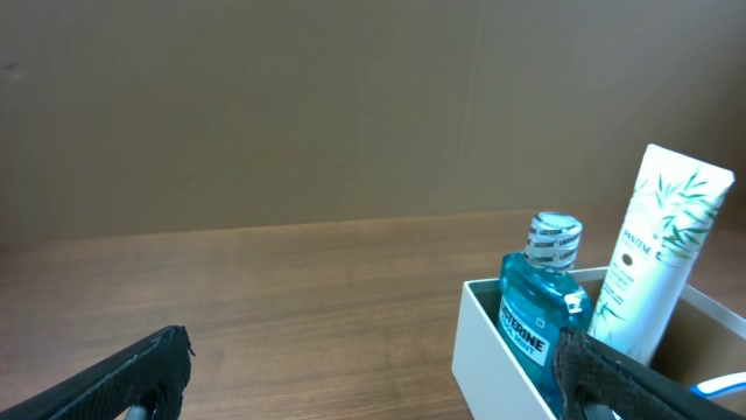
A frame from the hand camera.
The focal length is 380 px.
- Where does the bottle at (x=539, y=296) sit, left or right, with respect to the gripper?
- Right.
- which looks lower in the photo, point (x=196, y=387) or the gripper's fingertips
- Point (x=196, y=387).
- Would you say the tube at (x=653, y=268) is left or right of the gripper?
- Right.
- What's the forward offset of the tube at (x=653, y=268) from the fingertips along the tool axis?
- About 15.9 cm.
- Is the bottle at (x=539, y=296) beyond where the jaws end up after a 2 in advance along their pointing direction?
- Yes.
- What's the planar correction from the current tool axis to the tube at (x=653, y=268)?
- 20.6 cm right; 8.7 cm down.
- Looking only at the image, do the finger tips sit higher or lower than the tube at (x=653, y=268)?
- Lower.
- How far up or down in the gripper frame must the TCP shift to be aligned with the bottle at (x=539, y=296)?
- 9.4 cm down.
